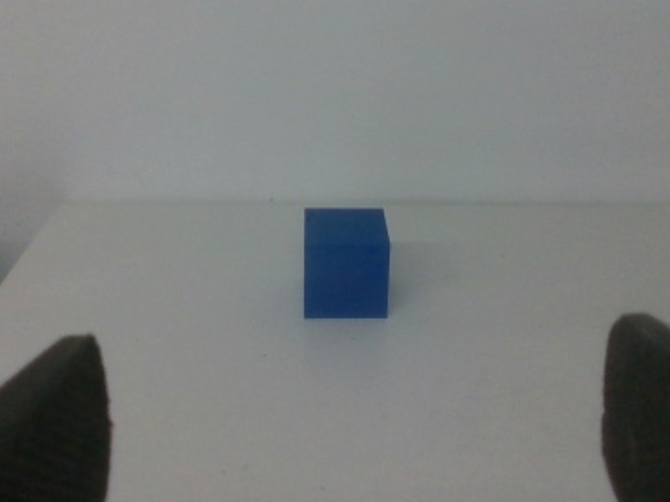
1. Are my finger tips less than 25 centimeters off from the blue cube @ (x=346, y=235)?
No
